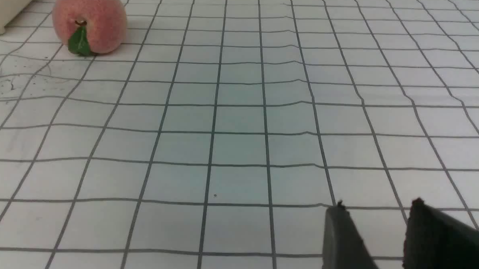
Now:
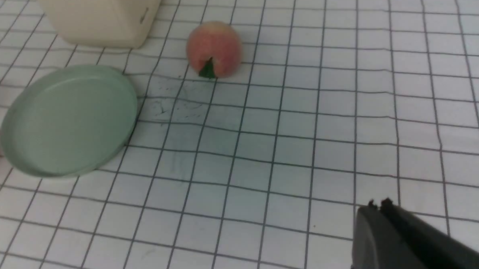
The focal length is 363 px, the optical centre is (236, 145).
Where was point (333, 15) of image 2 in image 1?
[235, 8]
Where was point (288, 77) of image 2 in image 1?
[184, 54]
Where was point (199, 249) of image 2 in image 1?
[29, 244]
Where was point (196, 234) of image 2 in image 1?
[28, 223]
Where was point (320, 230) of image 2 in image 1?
[225, 200]
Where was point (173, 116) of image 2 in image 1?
[26, 92]
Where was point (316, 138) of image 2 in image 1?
[217, 105]
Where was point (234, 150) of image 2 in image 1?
[106, 121]
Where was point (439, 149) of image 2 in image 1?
[361, 105]
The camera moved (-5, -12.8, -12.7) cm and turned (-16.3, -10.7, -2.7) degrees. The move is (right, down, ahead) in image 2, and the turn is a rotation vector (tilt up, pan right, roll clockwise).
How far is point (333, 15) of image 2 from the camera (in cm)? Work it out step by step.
Same point in image 1: (235, 8)
Lens distortion: small
With the camera's turn undone = (235, 8) rotated by (16.3, 10.7, 2.7) degrees = (320, -131)
Shift in y = -131 − 15 = -146 px
Pixels from centre = -131 − 145 = -276 px
Depth = (focal length × move down − pixels from centre × move ahead) / shift = (363 × (-12.8) − (-276) × (-12.7)) / (-146) = (-4646.4 − 3505.2) / (-146) = -8151.6 / (-146) = 55.8 cm
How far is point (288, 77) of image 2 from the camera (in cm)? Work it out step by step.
Same point in image 1: (184, 54)
Lens distortion: small
With the camera's turn undone = (184, 54) rotated by (16.3, 10.7, 2.7) degrees = (258, -68)
Shift in y = -68 − 77 = -145 px
Pixels from centre = -68 − 145 = -213 px
Depth = (focal length × move down − pixels from centre × move ahead) / shift = (363 × (-12.8) − (-213) × (-12.7)) / (-145) = (-4646.4 − 2705.1) / (-145) = -7351.5 / (-145) = 50.7 cm
